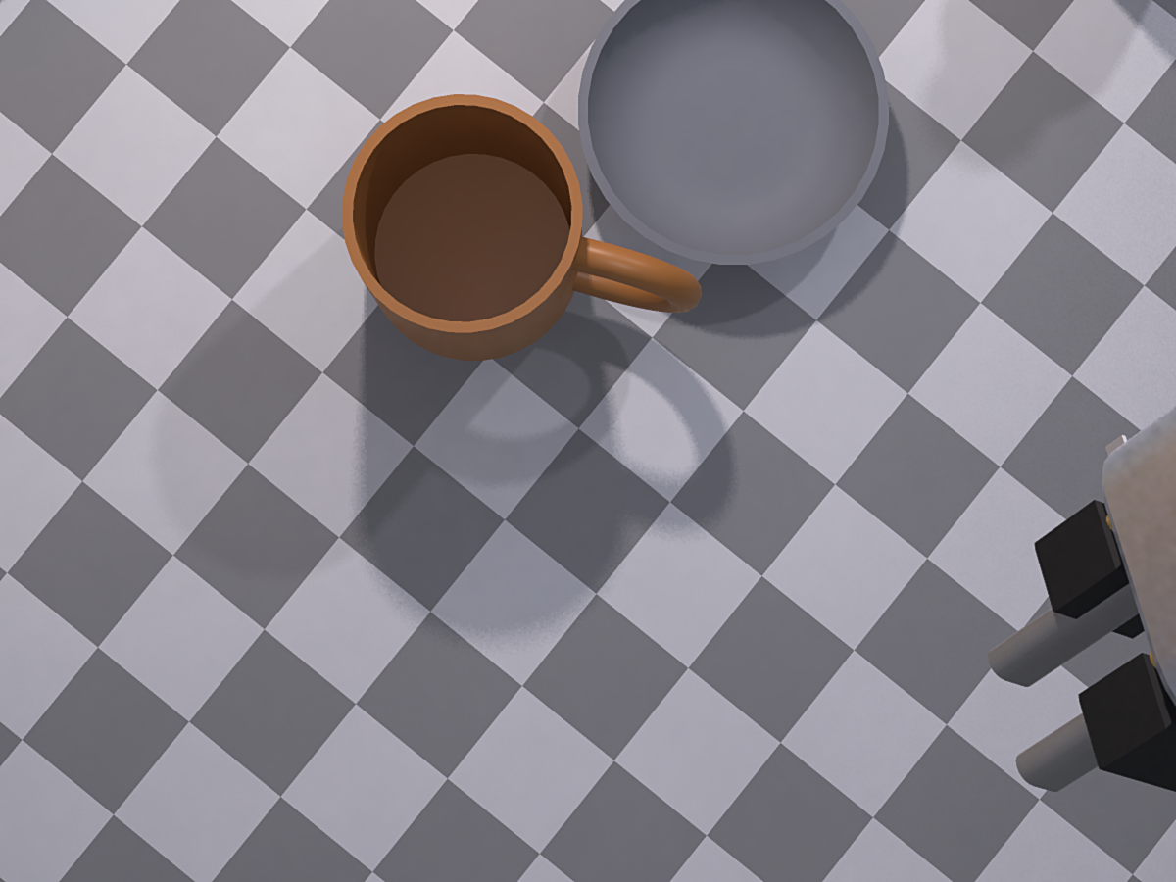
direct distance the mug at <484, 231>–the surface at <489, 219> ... 0.4 cm
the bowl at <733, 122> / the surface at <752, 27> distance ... 3.0 cm
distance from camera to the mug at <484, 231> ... 72.5 cm
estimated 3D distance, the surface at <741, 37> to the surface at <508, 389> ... 12.9 cm
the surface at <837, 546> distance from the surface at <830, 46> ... 15.1 cm
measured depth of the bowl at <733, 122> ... 72.8 cm
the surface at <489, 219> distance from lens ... 72.5 cm
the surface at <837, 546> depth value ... 72.3 cm
